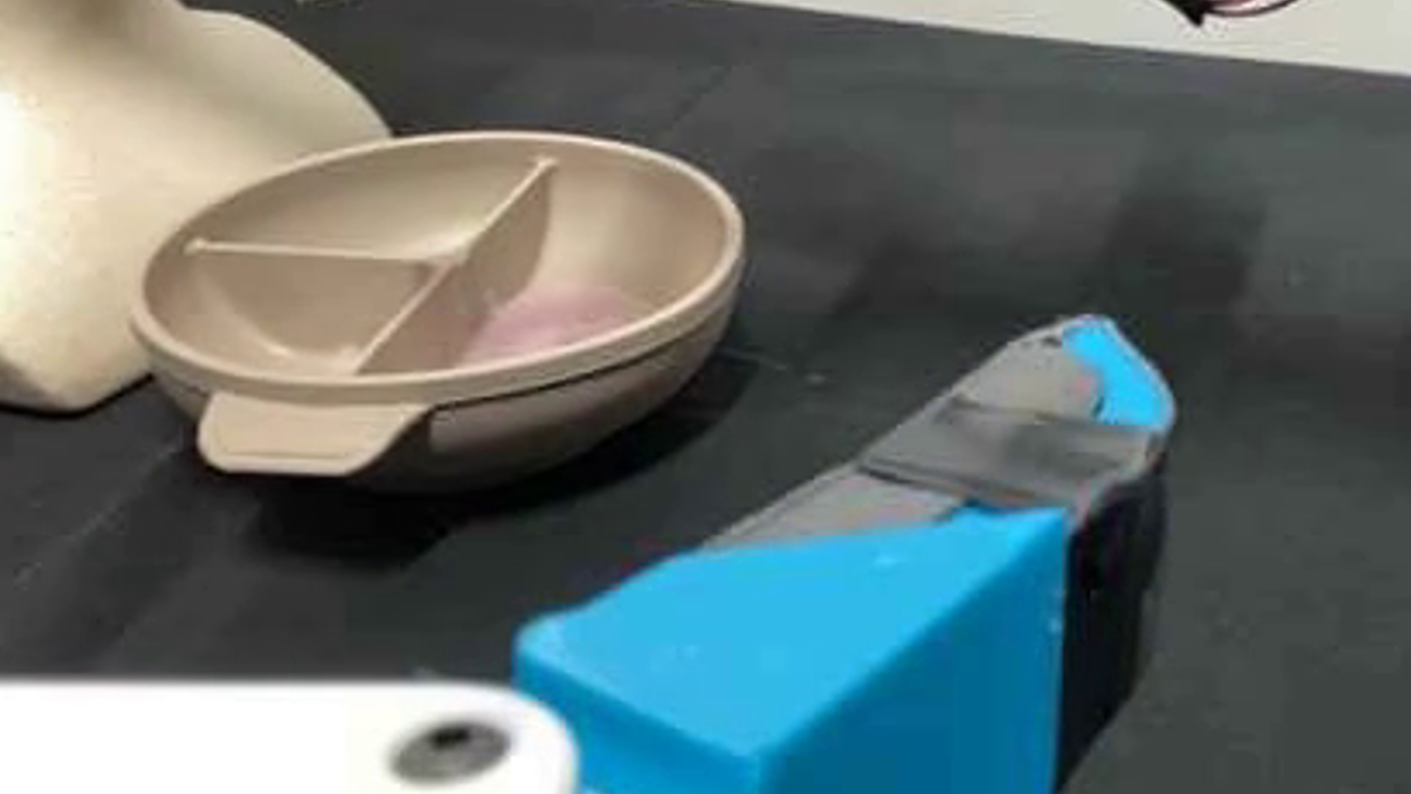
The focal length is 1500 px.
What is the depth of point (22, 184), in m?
0.484
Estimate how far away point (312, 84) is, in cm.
59.9
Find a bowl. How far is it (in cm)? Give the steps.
Location: (536, 378)
Edge pixels: (136, 312), (729, 312)
Size in pixels = 729 − 136 = 593 px
True size ≈ 16.7 cm
Depth = focal length × true size / size in pixels = 1500 × 16.7 / 593 = 42.2 cm
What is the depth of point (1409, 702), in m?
0.370
